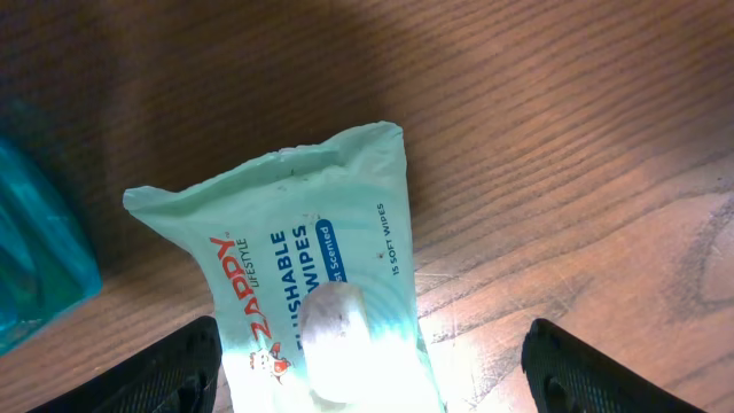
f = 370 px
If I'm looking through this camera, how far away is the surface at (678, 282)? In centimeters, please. The depth is 15.7 cm.
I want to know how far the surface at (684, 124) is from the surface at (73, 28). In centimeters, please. Roughly 22.0 cm in a straight line.
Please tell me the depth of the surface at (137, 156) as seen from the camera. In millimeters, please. Maybe 118 mm.
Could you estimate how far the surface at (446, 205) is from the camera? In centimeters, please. 13.7 cm or so.
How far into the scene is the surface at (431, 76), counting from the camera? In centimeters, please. Depth: 13.0 cm.
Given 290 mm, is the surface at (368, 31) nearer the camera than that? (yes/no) Yes
